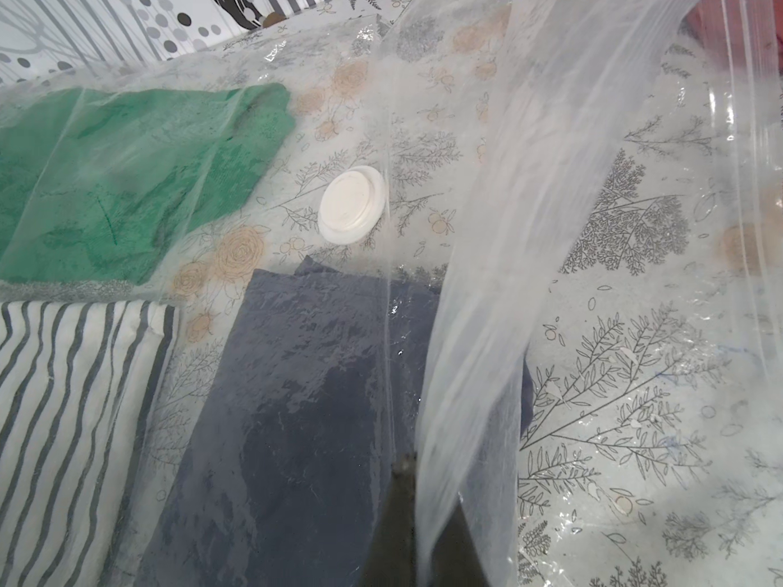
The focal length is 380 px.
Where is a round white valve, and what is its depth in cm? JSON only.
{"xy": [352, 205], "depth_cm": 28.4}
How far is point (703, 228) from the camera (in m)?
0.23
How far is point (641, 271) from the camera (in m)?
0.23
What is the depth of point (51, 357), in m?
0.28
